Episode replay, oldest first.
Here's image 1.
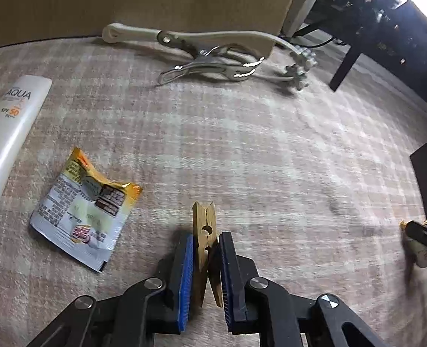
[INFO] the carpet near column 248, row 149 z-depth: 0.181 m
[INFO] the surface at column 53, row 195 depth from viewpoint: 0.114 m
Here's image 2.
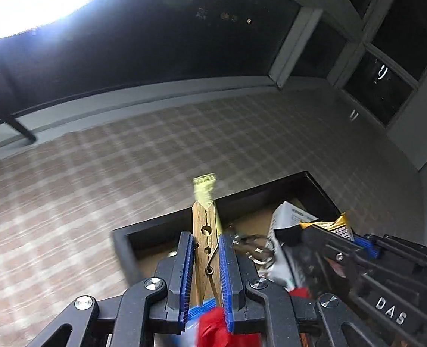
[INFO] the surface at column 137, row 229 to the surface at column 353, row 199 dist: 0.471 m
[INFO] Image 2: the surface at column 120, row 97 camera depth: 0.394 m
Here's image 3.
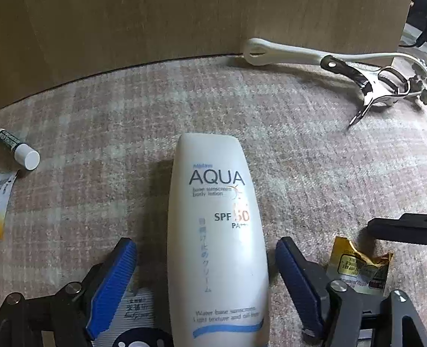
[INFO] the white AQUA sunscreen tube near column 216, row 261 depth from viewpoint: 0.091 m
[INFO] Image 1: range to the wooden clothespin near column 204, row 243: 0.115 m
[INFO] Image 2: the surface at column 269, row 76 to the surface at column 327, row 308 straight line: 0.802 m
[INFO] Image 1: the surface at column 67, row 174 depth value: 0.120 m
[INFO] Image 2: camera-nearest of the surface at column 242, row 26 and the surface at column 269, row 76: The surface at column 242, row 26
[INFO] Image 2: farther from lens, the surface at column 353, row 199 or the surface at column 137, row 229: The surface at column 353, row 199
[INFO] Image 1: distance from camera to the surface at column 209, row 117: 0.186 m
